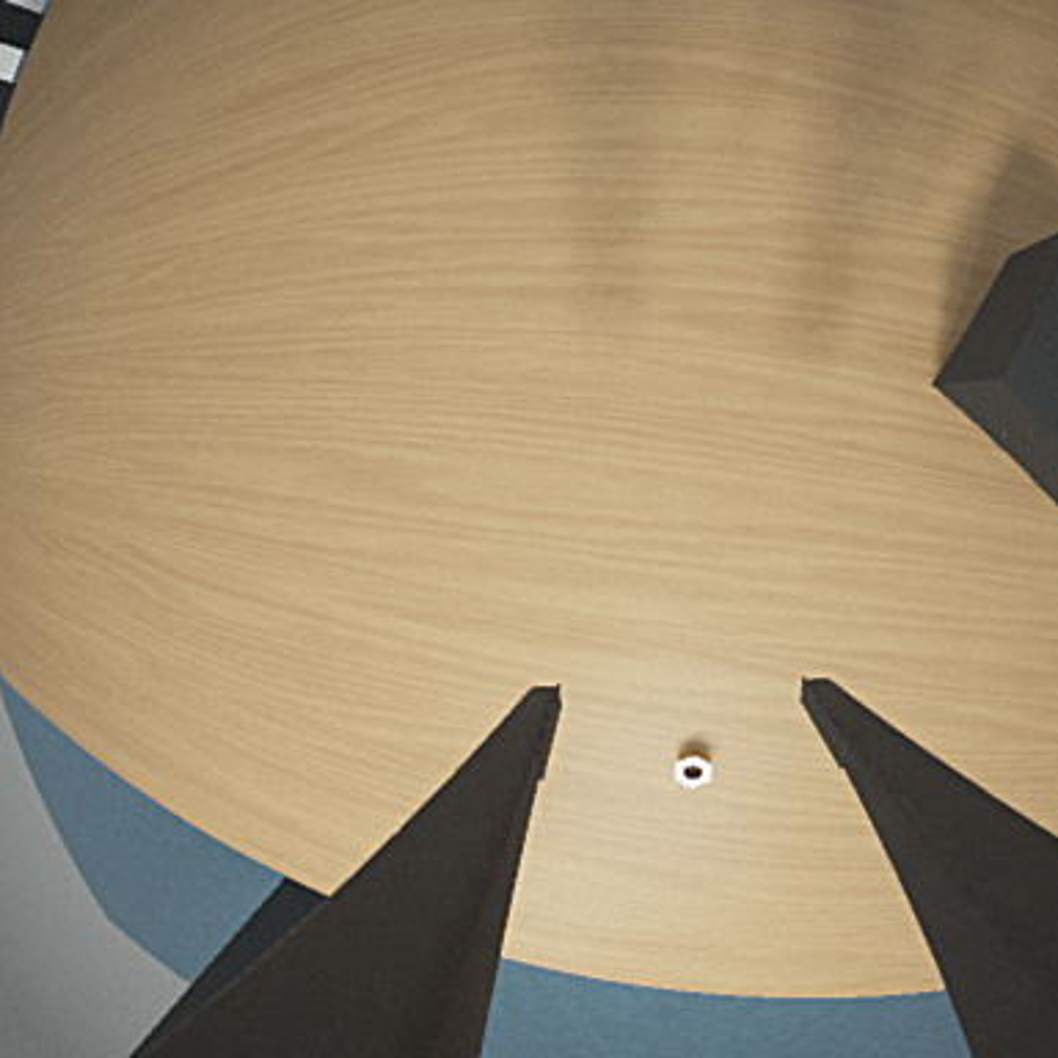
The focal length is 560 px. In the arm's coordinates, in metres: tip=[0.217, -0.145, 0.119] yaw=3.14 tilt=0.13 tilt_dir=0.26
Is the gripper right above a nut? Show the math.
Nut: at (687, 772)
Where the gripper would land: (693, 580)
Gap right in the picture ≈ 0.000 m
Gap up in the picture ≈ -0.078 m
Picture right, in the arm's axes = (cos(yaw), sin(yaw)) = (cos(3.14), sin(3.14)) = (-1.000, 0.002)
Picture up, in the arm's axes = (-sin(yaw), cos(yaw)) = (-0.002, -1.000)
Move = gap right × picture right + gap up × picture up = 0.000 × (-1.000, 0.002) + (-0.078) × (-0.002, -1.000) = (0.000, 0.078) m
Goal = tip + move = (0.217, -0.145) + (0.000, 0.078) = (0.217, -0.067) m
Distance to move = √(0.000² + 0.078²) = 0.078 m
Lined up (within 0.02 m)? 0.078 ≥ 0.02, so no
